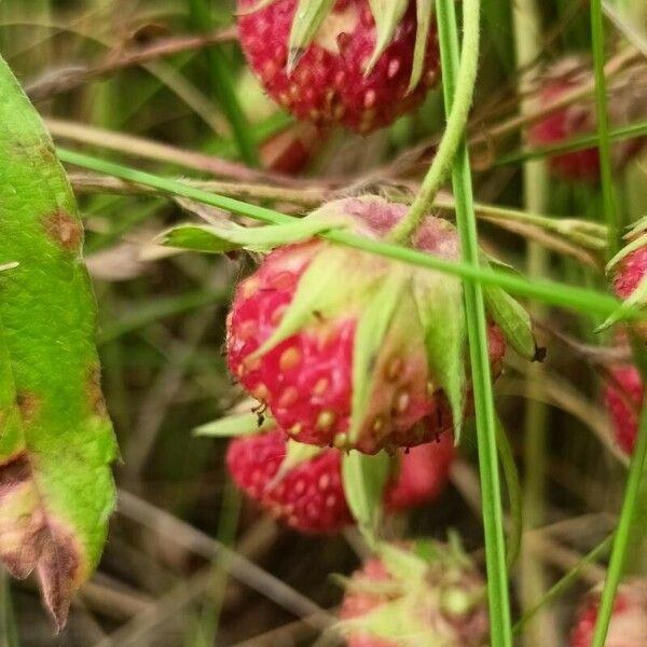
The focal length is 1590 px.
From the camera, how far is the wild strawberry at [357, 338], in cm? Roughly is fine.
I'd estimate 7 cm.
